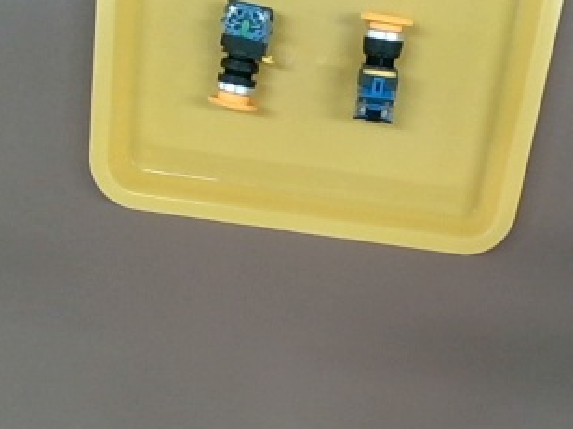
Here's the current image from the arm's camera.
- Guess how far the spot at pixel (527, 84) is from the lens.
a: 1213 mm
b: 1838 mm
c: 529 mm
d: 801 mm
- c
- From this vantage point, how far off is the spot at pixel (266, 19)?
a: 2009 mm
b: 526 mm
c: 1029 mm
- b
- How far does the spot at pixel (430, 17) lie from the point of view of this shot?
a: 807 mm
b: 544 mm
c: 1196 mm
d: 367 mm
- b
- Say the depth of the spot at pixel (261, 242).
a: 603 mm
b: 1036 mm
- a
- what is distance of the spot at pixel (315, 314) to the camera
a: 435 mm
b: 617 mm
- b
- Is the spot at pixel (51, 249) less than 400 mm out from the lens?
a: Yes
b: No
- b
